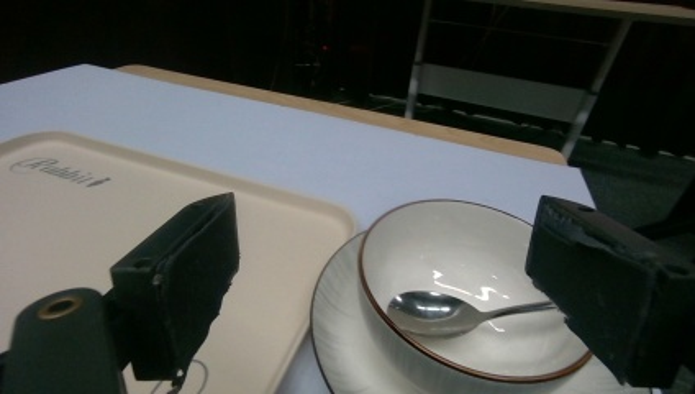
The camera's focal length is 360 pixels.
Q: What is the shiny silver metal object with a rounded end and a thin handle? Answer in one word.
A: Spoon
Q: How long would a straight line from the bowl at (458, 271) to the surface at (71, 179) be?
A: 356 millimeters
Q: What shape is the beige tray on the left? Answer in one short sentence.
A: The tray appears rectangular with rounded corners.
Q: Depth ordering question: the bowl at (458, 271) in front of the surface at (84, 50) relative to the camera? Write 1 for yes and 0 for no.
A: 1
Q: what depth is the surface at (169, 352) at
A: 66 millimeters
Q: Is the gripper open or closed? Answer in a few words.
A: It is open.
